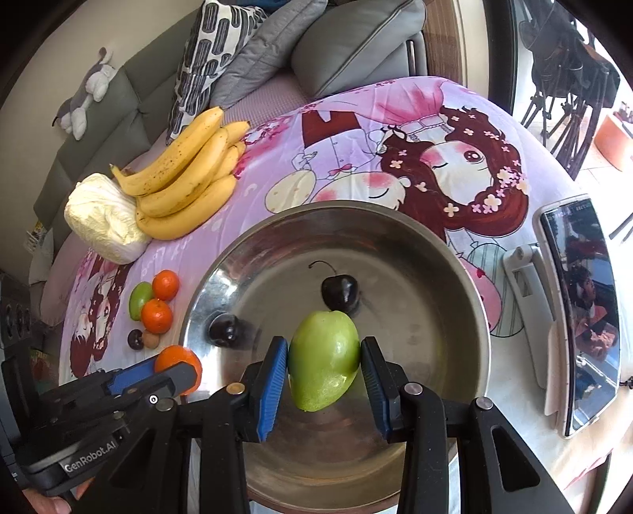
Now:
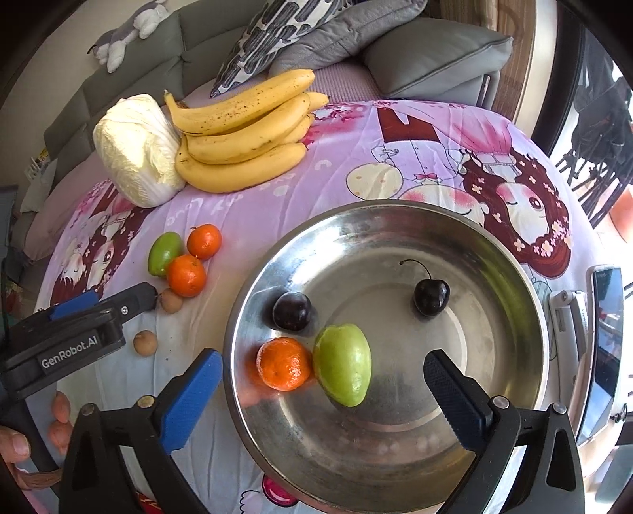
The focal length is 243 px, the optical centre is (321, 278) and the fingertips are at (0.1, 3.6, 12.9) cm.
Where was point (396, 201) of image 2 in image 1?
[299, 207]
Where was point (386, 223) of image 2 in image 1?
[294, 232]
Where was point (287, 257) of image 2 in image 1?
[214, 285]
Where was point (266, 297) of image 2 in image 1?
[204, 323]
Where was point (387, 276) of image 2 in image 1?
[302, 282]
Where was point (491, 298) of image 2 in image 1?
[415, 280]
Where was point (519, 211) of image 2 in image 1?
[450, 172]
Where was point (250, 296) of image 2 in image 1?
[190, 325]
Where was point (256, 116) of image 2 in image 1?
[184, 165]
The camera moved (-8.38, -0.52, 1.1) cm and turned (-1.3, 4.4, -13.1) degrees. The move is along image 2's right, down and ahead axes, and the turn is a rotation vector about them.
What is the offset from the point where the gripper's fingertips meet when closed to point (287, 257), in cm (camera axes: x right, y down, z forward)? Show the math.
In image 1: (214, 285)
Lens distortion: too large to triangulate
Depth by eye ≈ 18.5 cm
Right of the camera = (x − centre x) × depth / focal length = (287 − 321) × 18.5 / 243 = -2.6 cm
Down from the camera = (y − centre y) × depth / focal length = (257 − 278) × 18.5 / 243 = -1.6 cm
Offset = (right, down, depth) − fingertips = (-2.6, -1.6, 18.5) − (0.1, 3.6, 12.9) = (-2.7, -5.2, 5.6) cm
Would the fingertips close on that exact spot? no
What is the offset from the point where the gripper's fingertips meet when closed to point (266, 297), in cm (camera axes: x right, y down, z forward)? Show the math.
In image 1: (204, 323)
Lens distortion: too large to triangulate
Depth by eye ≈ 18.0 cm
Right of the camera = (x − centre x) × depth / focal length = (266 − 321) × 18.0 / 243 = -4.1 cm
Down from the camera = (y − centre y) × depth / focal length = (297 − 278) × 18.0 / 243 = 1.4 cm
Offset = (right, down, depth) − fingertips = (-4.1, 1.4, 18.0) − (0.1, 3.6, 12.9) = (-4.2, -2.2, 5.1) cm
Would the fingertips close on that exact spot? no
